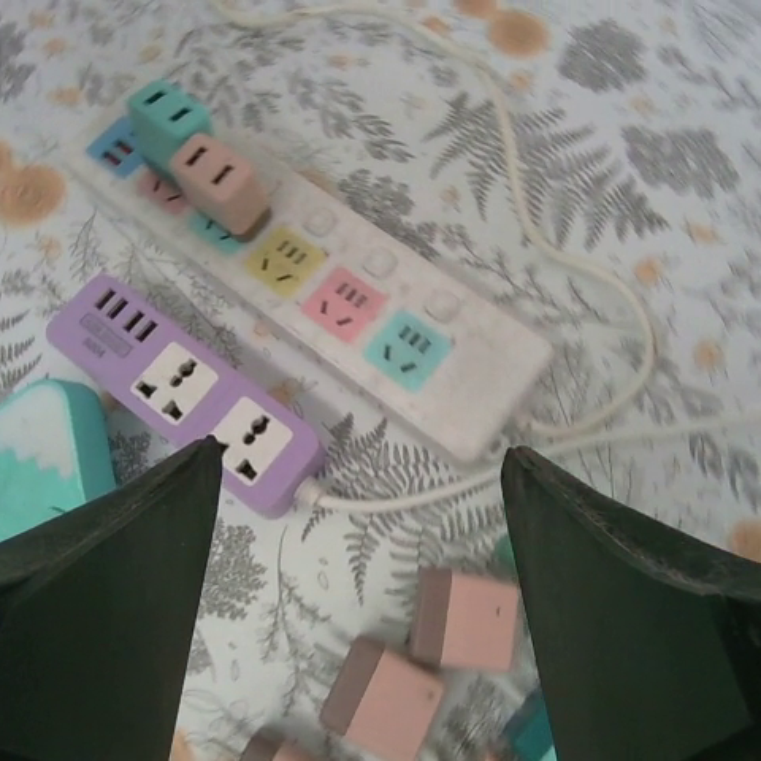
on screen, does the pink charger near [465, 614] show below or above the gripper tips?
Below.
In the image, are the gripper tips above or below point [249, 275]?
Below.
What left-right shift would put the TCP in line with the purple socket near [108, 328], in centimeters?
13.6 cm left.
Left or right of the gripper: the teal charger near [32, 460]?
Left.
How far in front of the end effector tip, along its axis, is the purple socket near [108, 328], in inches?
5.9 in.
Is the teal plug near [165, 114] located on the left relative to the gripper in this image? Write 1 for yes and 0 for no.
1
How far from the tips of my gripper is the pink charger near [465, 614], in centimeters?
16.5 cm.
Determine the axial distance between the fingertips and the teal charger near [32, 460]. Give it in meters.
0.077 m.
